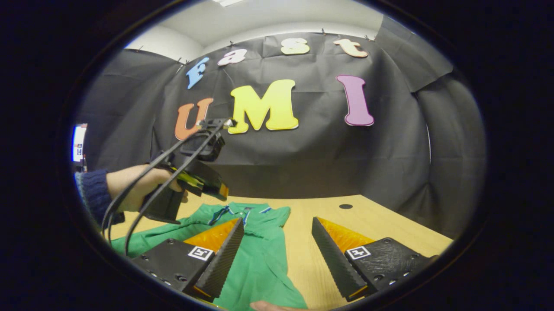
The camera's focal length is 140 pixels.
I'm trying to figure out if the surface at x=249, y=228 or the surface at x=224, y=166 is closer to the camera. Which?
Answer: the surface at x=249, y=228
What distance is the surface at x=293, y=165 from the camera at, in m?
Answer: about 0.594 meters
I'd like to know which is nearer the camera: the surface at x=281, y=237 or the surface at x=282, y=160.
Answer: the surface at x=281, y=237
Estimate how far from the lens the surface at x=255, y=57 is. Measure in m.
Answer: about 0.692 meters
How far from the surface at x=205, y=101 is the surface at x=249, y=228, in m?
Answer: about 0.841 meters
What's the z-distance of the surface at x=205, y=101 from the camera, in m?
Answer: about 0.727 meters
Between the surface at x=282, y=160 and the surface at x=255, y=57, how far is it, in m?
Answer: about 0.822 meters
